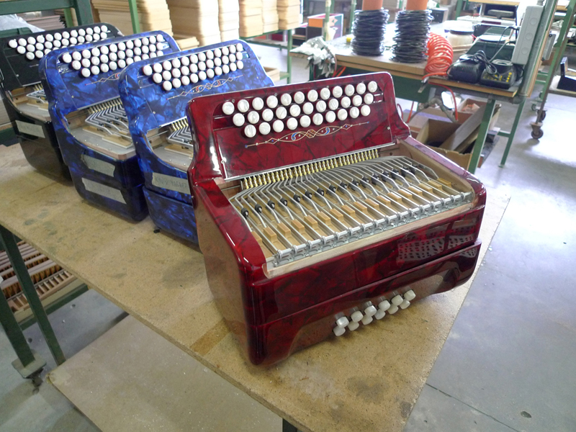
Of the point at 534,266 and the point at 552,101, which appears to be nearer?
the point at 534,266

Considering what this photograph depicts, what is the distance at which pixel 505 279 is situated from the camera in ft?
7.89

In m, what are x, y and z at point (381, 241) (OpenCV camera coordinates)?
(0.20, 0.05, 0.86)

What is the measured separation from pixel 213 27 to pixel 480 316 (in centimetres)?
261

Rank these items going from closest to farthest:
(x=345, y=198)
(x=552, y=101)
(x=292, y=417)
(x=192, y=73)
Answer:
(x=292, y=417) → (x=345, y=198) → (x=192, y=73) → (x=552, y=101)

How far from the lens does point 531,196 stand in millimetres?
3158

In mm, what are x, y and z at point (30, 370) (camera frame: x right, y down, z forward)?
(-1176, 706, 1858)

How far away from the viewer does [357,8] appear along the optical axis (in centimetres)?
646

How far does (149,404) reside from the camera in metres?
1.63

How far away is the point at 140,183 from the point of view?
133 cm

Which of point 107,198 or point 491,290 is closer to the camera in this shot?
point 107,198

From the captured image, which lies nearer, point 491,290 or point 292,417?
point 292,417

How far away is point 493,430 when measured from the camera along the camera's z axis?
167 centimetres

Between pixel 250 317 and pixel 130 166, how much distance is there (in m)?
0.73

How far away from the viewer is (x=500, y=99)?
2.19 meters

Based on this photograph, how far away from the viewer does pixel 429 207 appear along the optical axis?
0.94m

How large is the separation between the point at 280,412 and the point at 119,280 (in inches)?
24.1

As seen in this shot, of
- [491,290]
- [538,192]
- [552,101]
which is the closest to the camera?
[491,290]

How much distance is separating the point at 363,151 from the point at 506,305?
63.3 inches

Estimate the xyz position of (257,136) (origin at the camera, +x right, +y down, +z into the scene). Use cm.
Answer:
(-8, -20, 101)

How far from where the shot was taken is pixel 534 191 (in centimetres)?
322

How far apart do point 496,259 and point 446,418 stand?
1.19 meters

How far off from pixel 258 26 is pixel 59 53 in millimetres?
2532
